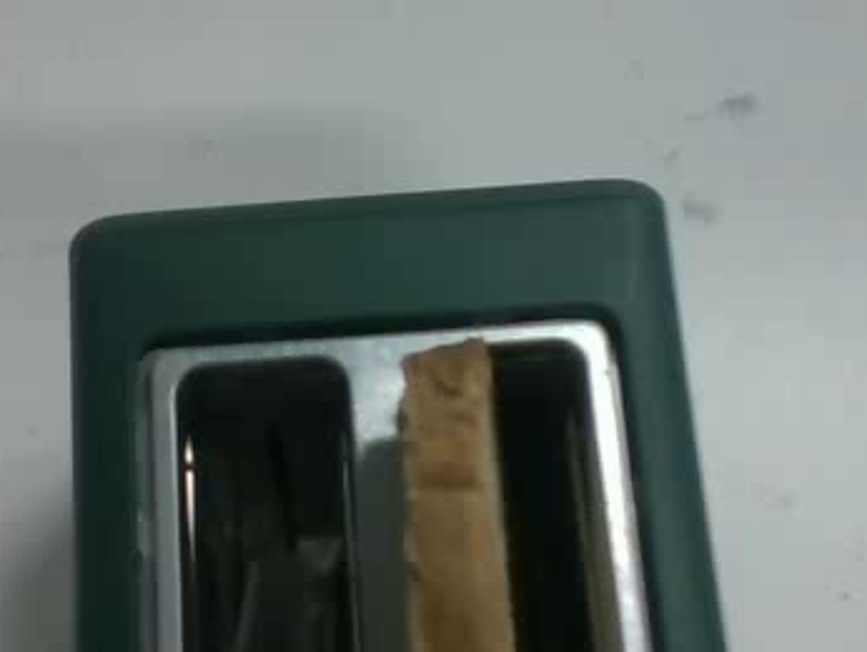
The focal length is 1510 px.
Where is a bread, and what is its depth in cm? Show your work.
Location: (459, 575)
Opposite edges: (406, 584), (506, 575)
Size in pixels = √((506 − 406)² + (584 − 575)²) = 100 px
Real size ≈ 1.6 cm
Depth = focal length × real size / size in pixels = 1510 × 1.6 / 100 = 24.2 cm
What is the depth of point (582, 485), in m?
0.309
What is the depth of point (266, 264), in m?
0.314
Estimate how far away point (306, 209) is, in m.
0.320
